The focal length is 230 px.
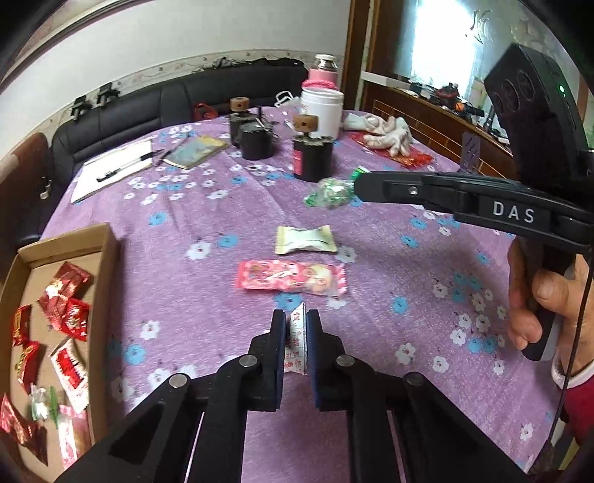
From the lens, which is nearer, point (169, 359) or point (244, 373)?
point (244, 373)

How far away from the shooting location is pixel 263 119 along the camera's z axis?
0.343 metres

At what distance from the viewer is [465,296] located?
8.04 inches

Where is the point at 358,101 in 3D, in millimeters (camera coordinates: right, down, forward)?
(440, -1052, 1241)

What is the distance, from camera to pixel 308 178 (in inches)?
11.96

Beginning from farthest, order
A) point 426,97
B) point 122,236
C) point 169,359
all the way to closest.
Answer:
1. point 426,97
2. point 122,236
3. point 169,359

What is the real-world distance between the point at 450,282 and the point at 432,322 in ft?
0.214

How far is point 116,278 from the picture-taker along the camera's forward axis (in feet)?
0.620

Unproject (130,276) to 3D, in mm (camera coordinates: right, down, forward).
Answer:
(-170, 21, 192)

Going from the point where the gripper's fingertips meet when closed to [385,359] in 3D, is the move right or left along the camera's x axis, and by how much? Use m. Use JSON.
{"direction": "right", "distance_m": 0.076}

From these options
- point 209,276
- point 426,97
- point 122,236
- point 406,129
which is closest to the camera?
point 209,276

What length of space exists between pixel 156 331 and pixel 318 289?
0.480 ft

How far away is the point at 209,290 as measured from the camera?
194 millimetres

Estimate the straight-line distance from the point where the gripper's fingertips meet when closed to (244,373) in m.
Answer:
0.060

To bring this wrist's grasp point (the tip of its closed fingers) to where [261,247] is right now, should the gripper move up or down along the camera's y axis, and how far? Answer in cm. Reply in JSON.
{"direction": "up", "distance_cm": 4.4}

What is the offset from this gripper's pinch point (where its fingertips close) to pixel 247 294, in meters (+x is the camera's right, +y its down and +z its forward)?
(-0.040, -0.001, 0.064)

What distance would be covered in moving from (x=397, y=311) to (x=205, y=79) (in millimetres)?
1471

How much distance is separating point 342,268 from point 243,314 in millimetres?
96

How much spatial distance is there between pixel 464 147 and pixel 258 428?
1.578 ft

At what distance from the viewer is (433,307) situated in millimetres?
196

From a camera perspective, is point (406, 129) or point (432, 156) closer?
point (432, 156)

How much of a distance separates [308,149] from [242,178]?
101mm

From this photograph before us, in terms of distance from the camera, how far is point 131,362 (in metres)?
0.140

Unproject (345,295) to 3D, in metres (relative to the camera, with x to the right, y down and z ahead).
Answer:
(0.047, 0.035, 0.201)

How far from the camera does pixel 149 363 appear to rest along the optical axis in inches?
5.66

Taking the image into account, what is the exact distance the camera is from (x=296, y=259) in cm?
22.3

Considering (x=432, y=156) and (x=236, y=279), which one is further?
(x=432, y=156)
